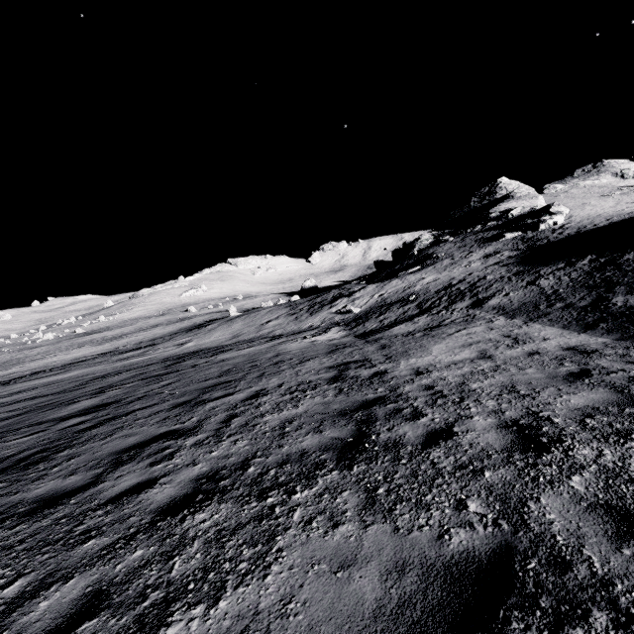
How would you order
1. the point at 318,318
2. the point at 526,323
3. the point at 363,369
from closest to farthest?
the point at 363,369, the point at 526,323, the point at 318,318

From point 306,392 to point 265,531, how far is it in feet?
15.2

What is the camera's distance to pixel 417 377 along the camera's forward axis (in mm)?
7375

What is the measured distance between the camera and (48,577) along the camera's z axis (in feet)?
9.35

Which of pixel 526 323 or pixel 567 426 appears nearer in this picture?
pixel 567 426

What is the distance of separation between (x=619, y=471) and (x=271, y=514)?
3.33 metres

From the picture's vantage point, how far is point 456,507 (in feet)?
9.25

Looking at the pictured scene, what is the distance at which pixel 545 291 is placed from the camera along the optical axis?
50.1ft

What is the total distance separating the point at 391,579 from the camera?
2.22 metres

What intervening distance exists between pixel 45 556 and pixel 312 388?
5382 millimetres

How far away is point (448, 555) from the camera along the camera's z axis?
233 centimetres

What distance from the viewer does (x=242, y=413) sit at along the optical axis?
6699 millimetres

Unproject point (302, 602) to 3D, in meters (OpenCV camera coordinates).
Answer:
(-0.10, 1.94, 2.15)

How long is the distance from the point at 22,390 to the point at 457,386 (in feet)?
81.3

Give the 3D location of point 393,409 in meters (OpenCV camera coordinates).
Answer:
(1.35, 1.63, 5.56)

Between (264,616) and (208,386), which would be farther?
(208,386)

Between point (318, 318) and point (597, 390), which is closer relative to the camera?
point (597, 390)

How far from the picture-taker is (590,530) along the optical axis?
2320 millimetres

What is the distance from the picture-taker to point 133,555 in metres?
2.94

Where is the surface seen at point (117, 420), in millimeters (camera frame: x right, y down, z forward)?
(-5067, 2628, 8047)

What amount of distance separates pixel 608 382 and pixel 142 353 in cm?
3245

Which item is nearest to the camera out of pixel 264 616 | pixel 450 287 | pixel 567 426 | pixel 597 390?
pixel 264 616

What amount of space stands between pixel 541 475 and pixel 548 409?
1.96 metres
